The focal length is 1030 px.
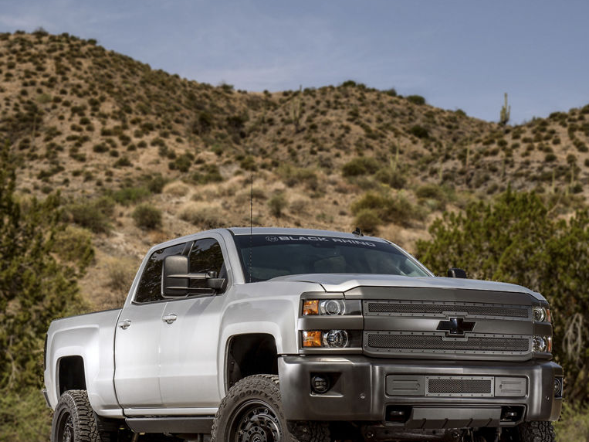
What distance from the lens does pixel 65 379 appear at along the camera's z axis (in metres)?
11.5

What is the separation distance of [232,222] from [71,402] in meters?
29.1

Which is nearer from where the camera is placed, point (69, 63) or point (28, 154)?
point (28, 154)

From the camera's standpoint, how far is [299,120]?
75923 millimetres

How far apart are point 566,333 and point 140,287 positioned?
16.3 m

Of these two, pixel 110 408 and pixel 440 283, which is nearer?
pixel 440 283

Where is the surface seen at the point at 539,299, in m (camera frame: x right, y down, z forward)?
(1.98, 0.63, 8.28)

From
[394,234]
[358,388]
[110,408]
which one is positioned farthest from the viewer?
[394,234]

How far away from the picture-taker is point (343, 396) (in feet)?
23.5

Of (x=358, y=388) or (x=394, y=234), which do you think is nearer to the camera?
(x=358, y=388)

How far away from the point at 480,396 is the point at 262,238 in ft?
8.31

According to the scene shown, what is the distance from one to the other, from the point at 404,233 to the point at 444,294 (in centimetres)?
3251

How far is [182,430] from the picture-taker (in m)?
8.85

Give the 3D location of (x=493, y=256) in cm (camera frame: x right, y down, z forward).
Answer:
(490, 88, 2531)

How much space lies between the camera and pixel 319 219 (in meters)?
41.8

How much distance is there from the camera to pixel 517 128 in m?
65.4

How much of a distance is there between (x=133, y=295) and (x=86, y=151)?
45994mm

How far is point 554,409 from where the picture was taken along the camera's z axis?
8.12m

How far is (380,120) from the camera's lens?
76.3 metres

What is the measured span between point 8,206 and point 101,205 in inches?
756

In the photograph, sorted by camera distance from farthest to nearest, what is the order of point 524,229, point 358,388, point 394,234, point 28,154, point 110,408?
point 28,154, point 394,234, point 524,229, point 110,408, point 358,388

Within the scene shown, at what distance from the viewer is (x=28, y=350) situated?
2022 cm

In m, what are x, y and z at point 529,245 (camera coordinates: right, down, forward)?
(5.71, 0.59, 24.98)
